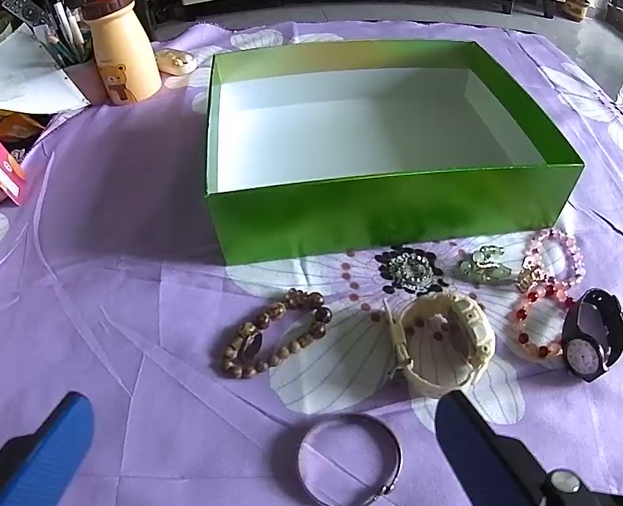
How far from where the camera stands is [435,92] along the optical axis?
0.429 m

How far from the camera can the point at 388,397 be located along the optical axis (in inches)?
9.39

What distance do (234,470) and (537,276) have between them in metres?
0.251

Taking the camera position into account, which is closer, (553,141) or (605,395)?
(605,395)

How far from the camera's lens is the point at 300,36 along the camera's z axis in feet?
1.778

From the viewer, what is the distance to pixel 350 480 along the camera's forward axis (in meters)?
0.208

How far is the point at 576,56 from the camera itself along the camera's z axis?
1578 millimetres

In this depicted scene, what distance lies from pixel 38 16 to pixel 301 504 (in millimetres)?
675

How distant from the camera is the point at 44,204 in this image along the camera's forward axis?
0.350 meters

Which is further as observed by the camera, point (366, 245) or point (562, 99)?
point (562, 99)

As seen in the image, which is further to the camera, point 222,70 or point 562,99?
point 562,99

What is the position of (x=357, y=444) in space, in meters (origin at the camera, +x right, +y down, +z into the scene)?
(0.029, 0.110, 0.222)

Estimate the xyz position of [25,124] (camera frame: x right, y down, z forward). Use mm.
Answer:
(-343, -166, 401)

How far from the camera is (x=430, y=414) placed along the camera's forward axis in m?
0.231

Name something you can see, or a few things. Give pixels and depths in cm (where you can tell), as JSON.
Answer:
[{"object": "green charm", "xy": [485, 264], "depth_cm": 28.5}, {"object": "cream watch", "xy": [448, 344], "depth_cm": 25.9}, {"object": "red bead bracelet", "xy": [533, 327]}, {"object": "silver bangle", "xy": [349, 472]}, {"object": "brown bead bracelet", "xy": [273, 332]}, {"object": "black brooch", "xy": [411, 270], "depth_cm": 29.7}]

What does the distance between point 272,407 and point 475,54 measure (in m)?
0.395

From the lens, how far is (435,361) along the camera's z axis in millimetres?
251

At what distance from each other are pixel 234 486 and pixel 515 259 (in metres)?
0.258
